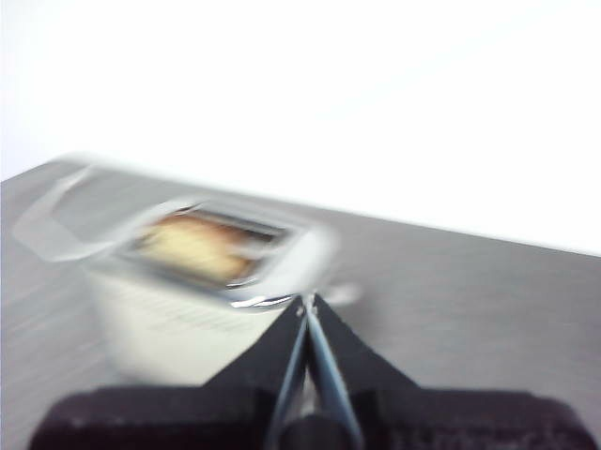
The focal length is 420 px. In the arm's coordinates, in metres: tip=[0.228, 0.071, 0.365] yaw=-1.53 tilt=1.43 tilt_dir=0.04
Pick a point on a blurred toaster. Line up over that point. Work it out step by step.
Blurred toaster: pixel (203, 282)
Spot straight below the gripper: below the picture
Gap right in the picture ≈ -0.095 m
Gap up in the picture ≈ 0.238 m
Picture right, in the arm's axes = (cos(yaw), sin(yaw)) = (cos(-1.53), sin(-1.53)) = (0.041, -0.999)
Picture up, in the arm's axes = (-sin(yaw), cos(yaw)) = (0.999, 0.041)
Move = gap right × picture right + gap up × picture up = -0.095 × (0.041, -0.999) + 0.238 × (0.999, 0.041) = (0.234, 0.105) m
New position = tip + move = (0.228, 0.071) + (0.234, 0.105) = (0.462, 0.176) m
Length of the move = √(0.234² + 0.105²) = 0.256 m
Already lined up (within 0.02 m)? 0.256 ≥ 0.02, so no
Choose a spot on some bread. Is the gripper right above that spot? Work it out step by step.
Bread: pixel (197, 245)
Spot straight below the gripper: below the picture
Gap right in the picture ≈ -0.115 m
Gap up in the picture ≈ 0.299 m
Picture right, in the arm's axes = (cos(yaw), sin(yaw)) = (cos(-1.53), sin(-1.53)) = (0.041, -0.999)
Picture up, in the arm's axes = (-sin(yaw), cos(yaw)) = (0.999, 0.041)
Move = gap right × picture right + gap up × picture up = -0.115 × (0.041, -0.999) + 0.299 × (0.999, 0.041) = (0.294, 0.127) m
New position = tip + move = (0.228, 0.071) + (0.294, 0.127) = (0.522, 0.198) m
Length of the move = √(0.294² + 0.127²) = 0.320 m
Lined up (within 0.02 m)? 0.320 ≥ 0.02, so no
